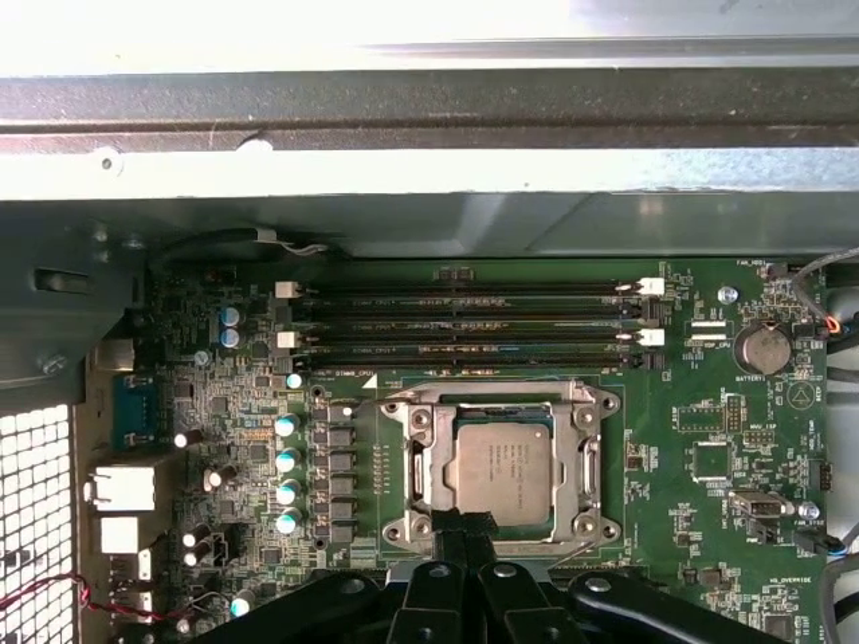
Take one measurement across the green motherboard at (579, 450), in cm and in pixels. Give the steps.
Real span ≈ 27.9 cm
Endpoints: (187, 450), (824, 450)
Apparent span = 824 - 187 = 637 px
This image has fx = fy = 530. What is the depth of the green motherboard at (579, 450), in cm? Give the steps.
Depth = focal length · real span / apparent span = 530 · 27.9 / 637 = 23.2 cm
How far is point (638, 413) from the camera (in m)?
0.230
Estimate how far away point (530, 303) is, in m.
0.228
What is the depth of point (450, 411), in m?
0.222
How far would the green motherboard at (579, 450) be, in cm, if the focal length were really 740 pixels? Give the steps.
Depth = focal length · real span / apparent span = 740 · 27.9 / 637 = 32.4 cm
